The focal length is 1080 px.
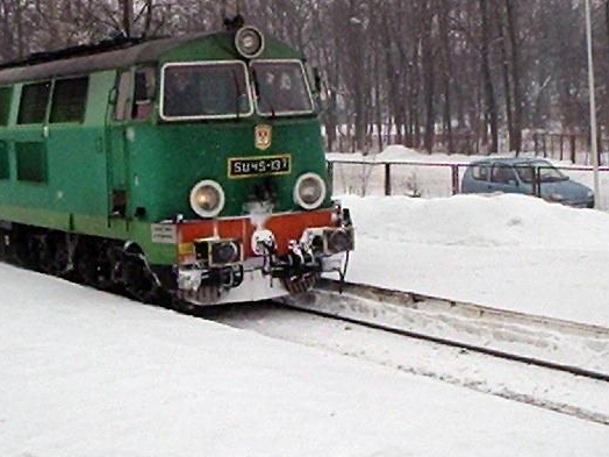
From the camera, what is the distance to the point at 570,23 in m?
73.2

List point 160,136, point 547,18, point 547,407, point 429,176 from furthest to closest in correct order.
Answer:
point 547,18 → point 429,176 → point 160,136 → point 547,407

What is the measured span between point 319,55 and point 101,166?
57.1 m

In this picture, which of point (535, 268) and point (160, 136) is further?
point (535, 268)

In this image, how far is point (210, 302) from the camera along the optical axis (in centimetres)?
1227

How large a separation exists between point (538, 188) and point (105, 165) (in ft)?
45.1

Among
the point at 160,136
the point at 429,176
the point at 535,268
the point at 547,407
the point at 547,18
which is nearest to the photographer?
the point at 547,407

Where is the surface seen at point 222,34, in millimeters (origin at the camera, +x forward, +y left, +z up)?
(12917, 987, 2340)

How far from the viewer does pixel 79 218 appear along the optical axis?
45.0ft

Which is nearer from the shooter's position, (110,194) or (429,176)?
(110,194)

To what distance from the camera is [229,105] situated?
12.6 m

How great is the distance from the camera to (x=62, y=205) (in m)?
14.1

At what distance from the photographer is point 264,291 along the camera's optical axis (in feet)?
41.1

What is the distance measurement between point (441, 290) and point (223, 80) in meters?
3.87

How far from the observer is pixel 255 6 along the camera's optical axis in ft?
211

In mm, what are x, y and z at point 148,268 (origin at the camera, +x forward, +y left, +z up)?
(12545, 1829, -463)

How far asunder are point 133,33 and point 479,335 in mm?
21958

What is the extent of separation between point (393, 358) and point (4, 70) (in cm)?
895

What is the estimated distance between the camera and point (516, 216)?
17.8 meters

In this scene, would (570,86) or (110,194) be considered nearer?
(110,194)

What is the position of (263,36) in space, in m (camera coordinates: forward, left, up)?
(12.93, 0.50, 2.31)

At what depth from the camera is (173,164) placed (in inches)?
477

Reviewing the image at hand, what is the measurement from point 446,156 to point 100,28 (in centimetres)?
2524
